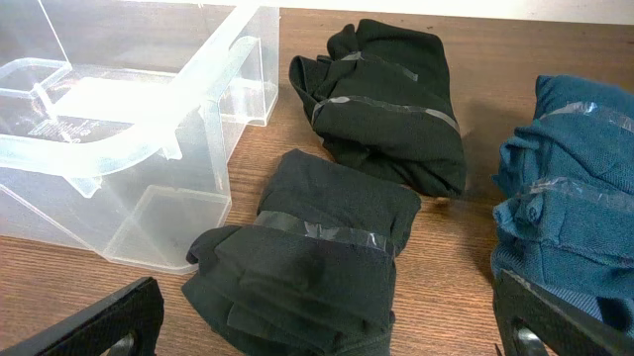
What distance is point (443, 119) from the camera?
273mm

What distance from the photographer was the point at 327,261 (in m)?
0.198

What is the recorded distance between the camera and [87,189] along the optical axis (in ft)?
0.481

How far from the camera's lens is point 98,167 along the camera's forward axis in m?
0.131

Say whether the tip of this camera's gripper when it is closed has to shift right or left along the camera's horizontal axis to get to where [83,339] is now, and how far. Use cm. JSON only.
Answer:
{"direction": "left", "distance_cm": 4.5}

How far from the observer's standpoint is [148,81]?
398 millimetres

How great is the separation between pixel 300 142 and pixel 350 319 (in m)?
0.192

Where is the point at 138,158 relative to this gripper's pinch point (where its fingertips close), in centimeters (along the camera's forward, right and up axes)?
(4.3, -7.5, 4.3)

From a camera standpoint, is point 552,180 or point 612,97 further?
point 612,97

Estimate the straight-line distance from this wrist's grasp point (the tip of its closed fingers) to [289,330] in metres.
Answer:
0.094

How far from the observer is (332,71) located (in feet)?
1.030

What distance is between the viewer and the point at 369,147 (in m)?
0.260

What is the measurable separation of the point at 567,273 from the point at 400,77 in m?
0.207

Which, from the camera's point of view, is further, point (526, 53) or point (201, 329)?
point (526, 53)

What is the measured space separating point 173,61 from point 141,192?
10.53 inches

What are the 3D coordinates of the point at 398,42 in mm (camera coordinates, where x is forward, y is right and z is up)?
(335, 88, 141)

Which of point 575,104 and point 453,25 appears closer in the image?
point 575,104

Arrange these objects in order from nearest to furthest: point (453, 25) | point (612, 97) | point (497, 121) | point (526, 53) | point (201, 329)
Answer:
point (201, 329) < point (612, 97) < point (497, 121) < point (526, 53) < point (453, 25)

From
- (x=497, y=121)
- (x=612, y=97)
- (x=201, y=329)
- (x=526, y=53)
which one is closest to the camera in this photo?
(x=201, y=329)

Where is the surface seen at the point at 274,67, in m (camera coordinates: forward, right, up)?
(0.324, -0.040, 0.110)

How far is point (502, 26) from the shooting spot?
0.518 m

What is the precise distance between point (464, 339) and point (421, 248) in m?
0.067

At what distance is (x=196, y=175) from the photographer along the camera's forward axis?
0.208 m

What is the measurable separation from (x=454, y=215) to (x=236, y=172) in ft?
0.644

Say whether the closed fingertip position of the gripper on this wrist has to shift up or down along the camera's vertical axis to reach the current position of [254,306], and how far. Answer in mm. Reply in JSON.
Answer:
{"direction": "down", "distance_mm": 38}

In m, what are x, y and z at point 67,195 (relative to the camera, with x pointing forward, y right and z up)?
(0.160, -0.124, -0.009)

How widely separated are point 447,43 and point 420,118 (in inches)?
11.07
